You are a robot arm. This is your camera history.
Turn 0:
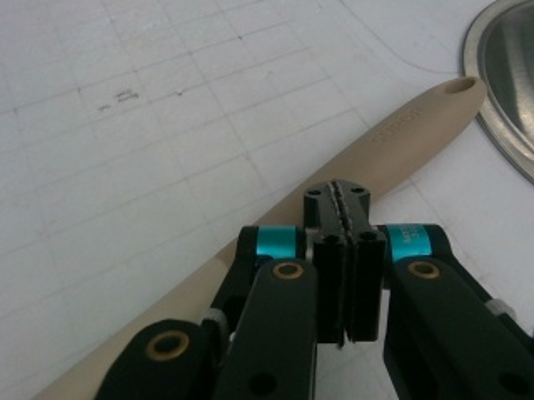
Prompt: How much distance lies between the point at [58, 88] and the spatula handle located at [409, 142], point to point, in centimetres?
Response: 13.6 cm

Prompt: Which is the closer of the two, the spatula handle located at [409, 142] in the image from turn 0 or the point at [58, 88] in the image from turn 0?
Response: The spatula handle located at [409, 142] in the image from turn 0

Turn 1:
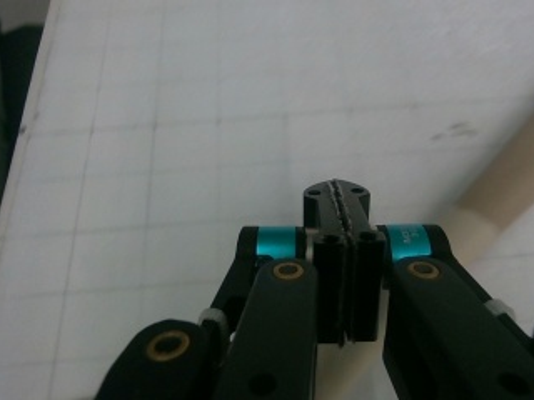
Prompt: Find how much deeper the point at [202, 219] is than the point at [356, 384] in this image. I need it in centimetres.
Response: 3.2 cm

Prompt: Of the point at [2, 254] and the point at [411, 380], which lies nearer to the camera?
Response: The point at [411, 380]

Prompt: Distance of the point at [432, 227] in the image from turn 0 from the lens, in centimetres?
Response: 7.4 cm

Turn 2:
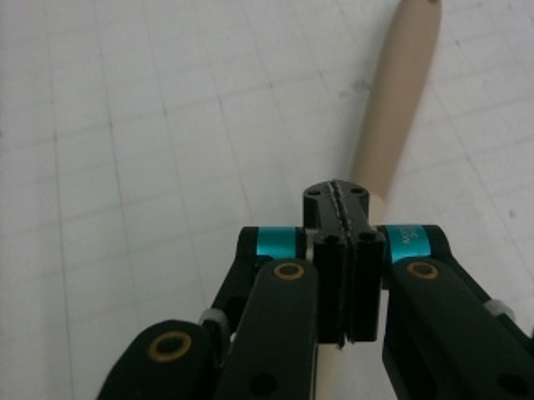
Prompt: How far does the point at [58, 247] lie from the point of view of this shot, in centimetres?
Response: 14.3 cm

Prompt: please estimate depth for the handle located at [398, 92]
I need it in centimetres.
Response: 15.3 cm

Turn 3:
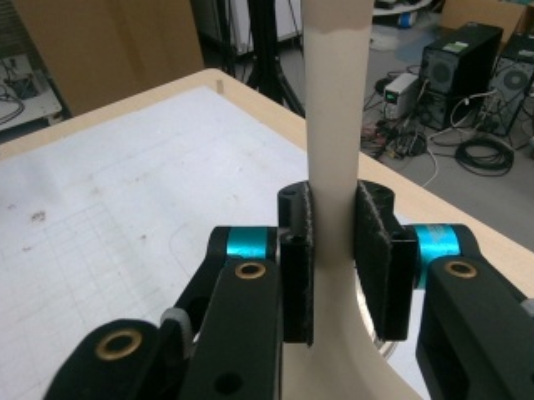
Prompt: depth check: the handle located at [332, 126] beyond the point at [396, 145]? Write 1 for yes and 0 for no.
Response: 0

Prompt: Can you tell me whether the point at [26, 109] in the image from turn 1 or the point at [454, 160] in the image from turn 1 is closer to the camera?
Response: The point at [454, 160] in the image from turn 1

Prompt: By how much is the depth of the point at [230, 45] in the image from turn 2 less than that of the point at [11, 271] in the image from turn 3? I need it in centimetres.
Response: 25.0 cm

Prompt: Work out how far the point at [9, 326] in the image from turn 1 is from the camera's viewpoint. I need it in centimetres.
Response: 11.5 cm

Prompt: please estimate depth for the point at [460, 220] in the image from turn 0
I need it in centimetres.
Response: 12.1 cm

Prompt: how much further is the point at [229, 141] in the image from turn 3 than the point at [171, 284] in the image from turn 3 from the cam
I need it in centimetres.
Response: 18.5 cm

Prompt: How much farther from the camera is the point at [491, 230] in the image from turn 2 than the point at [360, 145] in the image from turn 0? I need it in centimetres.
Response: 2.4 cm

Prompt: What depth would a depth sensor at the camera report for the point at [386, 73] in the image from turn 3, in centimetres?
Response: 208.5 cm

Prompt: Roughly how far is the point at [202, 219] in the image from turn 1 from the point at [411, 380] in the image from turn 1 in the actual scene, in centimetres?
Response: 7.9 cm

